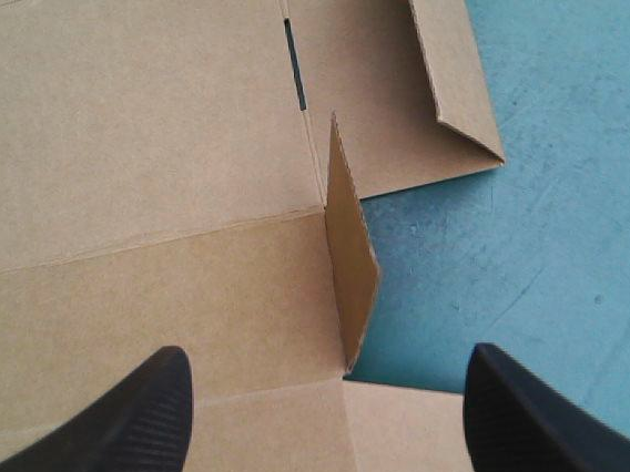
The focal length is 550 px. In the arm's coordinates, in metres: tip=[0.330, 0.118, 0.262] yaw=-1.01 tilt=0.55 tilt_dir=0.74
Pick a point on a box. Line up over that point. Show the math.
Box: at (131, 144)
Spot straight below the gripper: (349, 358)
Gap right in the image ≈ -0.140 m
Gap up in the image ≈ 0.127 m
Image right, in the arm's axes = (cos(yaw), sin(yaw)) = (cos(-1.01), sin(-1.01)) = (0.532, -0.847)
Image up, in the arm's axes = (-sin(yaw), cos(yaw)) = (0.847, 0.532)
Move = gap right × image right + gap up × image up = -0.140 × (0.532, -0.847) + 0.127 × (0.847, 0.532) = (0.033, 0.186) m
Goal = tip + move = (0.330, 0.118) + (0.033, 0.186) = (0.363, 0.304) m
Distance to move = √(0.033² + 0.186²) = 0.189 m
Lined up before the move (within 0.02 m)? 0.189 ≥ 0.02, so no
